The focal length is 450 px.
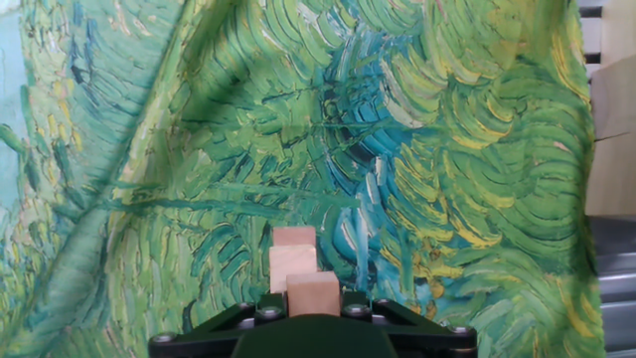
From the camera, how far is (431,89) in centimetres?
36.4

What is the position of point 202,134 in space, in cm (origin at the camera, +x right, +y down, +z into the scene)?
(-8.9, -3.0, 33.9)

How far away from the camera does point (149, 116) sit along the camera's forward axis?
0.314 m

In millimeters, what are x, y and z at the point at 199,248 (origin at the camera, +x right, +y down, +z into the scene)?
(-91, 55, 335)

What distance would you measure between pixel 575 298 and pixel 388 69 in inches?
9.36

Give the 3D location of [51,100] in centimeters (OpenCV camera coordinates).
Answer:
(-19.8, -5.4, 33.1)

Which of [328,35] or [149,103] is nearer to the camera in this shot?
[149,103]

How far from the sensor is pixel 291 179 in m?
0.346

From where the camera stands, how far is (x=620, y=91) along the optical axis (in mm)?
346

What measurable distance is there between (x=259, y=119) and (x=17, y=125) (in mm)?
174

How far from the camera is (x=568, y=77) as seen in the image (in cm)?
37.5

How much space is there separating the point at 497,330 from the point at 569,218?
107mm

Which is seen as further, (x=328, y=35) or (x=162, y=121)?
(x=328, y=35)

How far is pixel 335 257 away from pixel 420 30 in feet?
0.638

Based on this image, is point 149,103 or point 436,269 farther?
point 436,269

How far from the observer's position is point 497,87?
0.369m

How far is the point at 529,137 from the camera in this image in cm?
36.9

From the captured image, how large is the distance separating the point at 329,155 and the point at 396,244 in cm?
8.7

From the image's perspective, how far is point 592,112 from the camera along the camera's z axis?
37.5 cm

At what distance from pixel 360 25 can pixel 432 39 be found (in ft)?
0.199

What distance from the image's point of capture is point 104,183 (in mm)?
330
